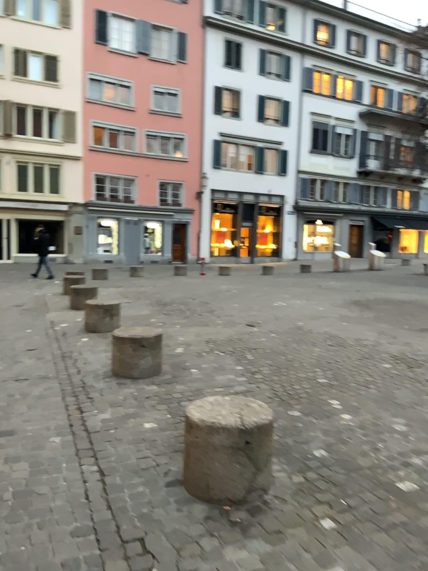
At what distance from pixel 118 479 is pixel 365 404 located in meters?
2.13

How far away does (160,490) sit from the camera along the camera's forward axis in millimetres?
2475

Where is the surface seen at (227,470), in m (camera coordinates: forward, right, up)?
(2.36, 0.07, -0.95)

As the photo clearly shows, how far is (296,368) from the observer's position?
15.3 feet

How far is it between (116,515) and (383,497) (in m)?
1.36

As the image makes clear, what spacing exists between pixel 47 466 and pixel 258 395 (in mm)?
1859

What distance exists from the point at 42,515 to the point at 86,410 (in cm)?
130

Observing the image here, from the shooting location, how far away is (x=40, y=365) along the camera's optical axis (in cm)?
443

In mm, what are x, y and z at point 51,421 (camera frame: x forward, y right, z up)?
(3283, -1116, -981)

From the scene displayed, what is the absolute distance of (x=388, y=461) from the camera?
2.85m

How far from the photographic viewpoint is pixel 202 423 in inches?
96.0

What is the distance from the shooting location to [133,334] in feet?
14.6

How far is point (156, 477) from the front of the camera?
103 inches

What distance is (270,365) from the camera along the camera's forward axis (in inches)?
185

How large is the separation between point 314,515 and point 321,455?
0.64 meters

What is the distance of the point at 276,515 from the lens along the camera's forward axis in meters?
2.28

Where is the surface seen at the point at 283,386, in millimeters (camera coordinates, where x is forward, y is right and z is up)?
(4180, 615, -936)
